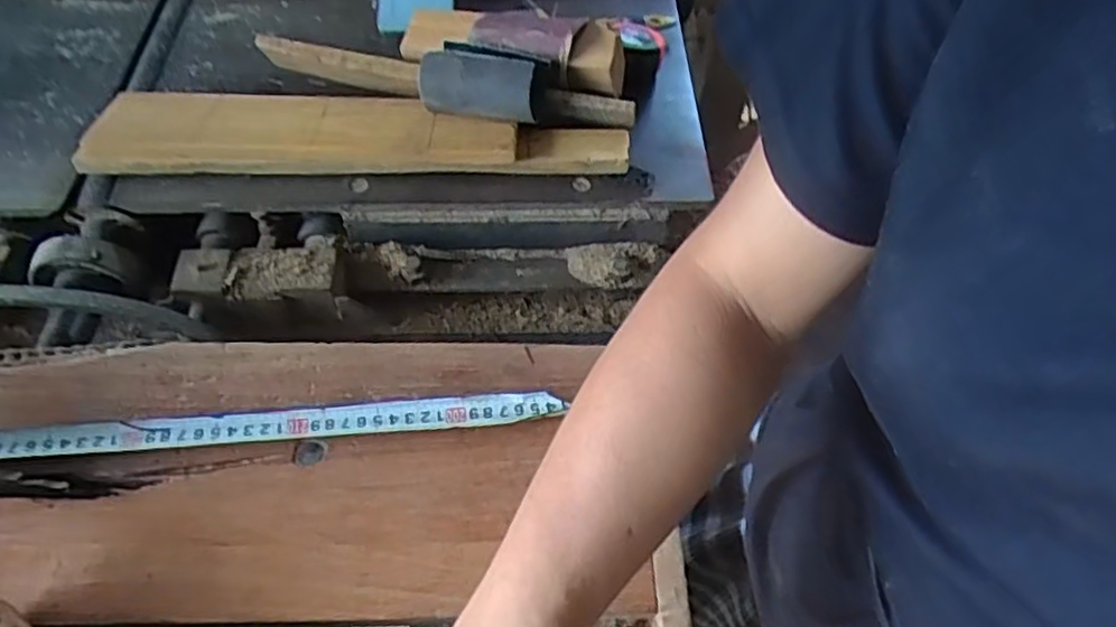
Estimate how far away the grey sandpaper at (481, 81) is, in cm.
66.1
